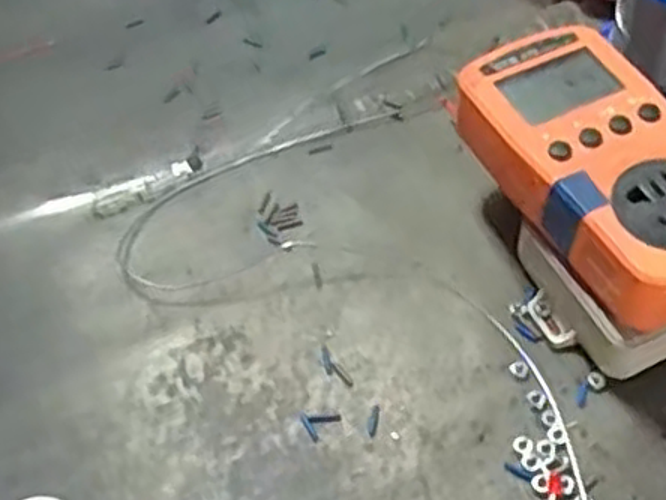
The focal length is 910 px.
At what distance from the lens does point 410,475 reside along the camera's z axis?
1.065 ft

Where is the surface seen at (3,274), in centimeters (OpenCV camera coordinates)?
(-13.2, 1.0, 39.3)

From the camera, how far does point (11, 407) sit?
357 millimetres

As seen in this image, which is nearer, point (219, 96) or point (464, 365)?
point (464, 365)

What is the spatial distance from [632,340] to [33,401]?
8.79 inches

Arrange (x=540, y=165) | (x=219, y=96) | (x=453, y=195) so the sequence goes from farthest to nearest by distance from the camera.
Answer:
(x=219, y=96) > (x=453, y=195) > (x=540, y=165)

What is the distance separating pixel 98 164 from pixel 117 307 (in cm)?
8.2

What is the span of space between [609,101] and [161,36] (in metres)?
0.252

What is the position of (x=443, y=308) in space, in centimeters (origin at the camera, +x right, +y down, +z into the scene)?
(4.6, 2.4, 36.7)

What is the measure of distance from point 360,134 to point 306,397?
14.1cm

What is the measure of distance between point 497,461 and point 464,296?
74 millimetres

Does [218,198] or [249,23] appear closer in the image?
[218,198]

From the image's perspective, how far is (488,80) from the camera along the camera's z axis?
35.4 centimetres

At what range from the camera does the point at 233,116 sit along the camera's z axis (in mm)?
449

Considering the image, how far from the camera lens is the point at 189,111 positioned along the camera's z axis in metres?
0.456

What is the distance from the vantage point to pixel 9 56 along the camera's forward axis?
48.0 cm

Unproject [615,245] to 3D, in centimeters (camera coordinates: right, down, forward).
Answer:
(9.8, -0.2, 30.4)

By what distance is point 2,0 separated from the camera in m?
0.524

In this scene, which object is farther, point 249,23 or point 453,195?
point 249,23

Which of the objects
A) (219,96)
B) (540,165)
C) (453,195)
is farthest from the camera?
(219,96)

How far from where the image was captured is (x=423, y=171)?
0.413 metres

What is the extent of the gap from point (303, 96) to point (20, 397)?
0.189 meters

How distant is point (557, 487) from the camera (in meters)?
0.314
